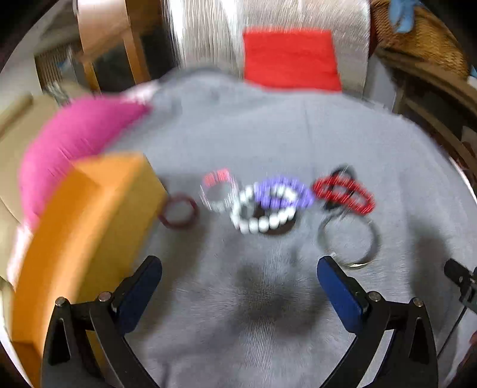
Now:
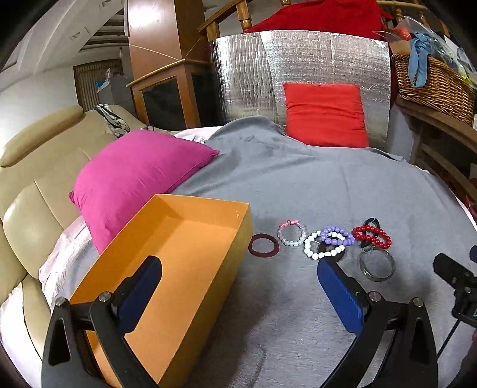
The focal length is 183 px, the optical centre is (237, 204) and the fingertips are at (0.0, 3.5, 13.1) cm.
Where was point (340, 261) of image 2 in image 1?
[289, 235]
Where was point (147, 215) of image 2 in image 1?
[66, 189]
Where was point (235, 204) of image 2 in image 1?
[127, 161]
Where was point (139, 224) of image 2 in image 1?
[59, 201]
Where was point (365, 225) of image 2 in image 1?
[334, 176]
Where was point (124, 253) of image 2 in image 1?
[48, 236]
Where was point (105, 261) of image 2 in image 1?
[36, 247]
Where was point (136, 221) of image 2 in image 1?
[57, 197]
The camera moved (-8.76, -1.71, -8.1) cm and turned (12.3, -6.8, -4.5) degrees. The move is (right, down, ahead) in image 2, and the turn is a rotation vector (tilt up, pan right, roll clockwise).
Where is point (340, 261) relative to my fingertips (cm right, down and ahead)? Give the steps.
Same point in image 1: (289, 235)
Lens distortion: too large to triangulate
Depth ≈ 23.0 cm
Right of the camera ≈ 15.1 cm
Down from the camera ≈ 8.3 cm
From the fingertips = (right, down, depth) − fingertips = (15.1, 8.3, 23.0) − (0.0, 3.5, 13.1) = (15.1, 4.8, 9.9) cm
Between the fingers? no
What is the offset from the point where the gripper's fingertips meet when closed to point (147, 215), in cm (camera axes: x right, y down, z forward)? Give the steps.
Same point in image 1: (66, 189)
Lens distortion: too large to triangulate
Depth ≈ 32.1 cm
Right of the camera ≈ -17.3 cm
Down from the camera ≈ 2.2 cm
From the fingertips = (right, down, depth) − fingertips = (-17.3, 2.2, 32.1) − (0.0, 3.5, 13.1) = (-17.3, -1.3, 19.0) cm
Between the fingers? no
